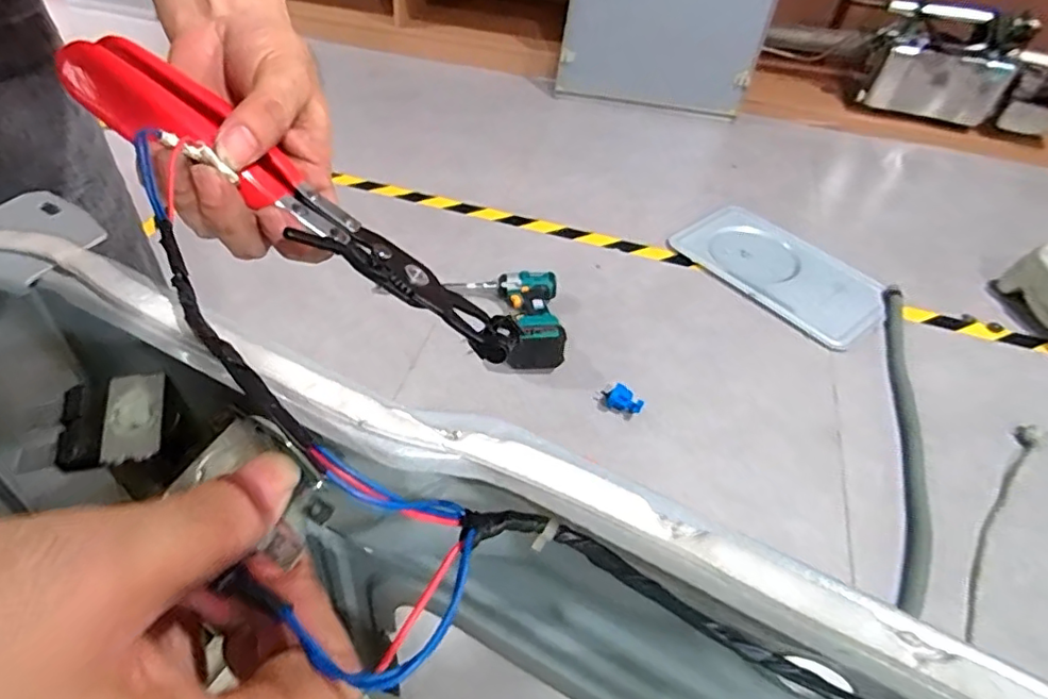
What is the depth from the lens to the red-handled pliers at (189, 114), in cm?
26.9
